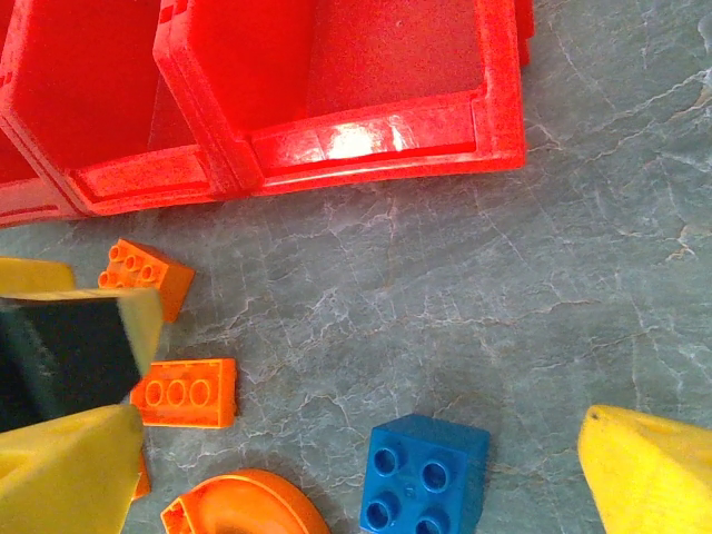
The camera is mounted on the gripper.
Q1. Relative to the blue four-stud brick at x=423, y=477, is the gripper on the right? (Y/N)
A1. N

Q2. Relative to where the blue four-stud brick at x=423, y=477 is, is the orange arch at x=246, y=506 farther from the lens or closer to it?
A2. farther

Q3. Which direction, right or left, gets the orange arch at x=246, y=506 over to the blue four-stud brick at x=423, y=477?
A3. right

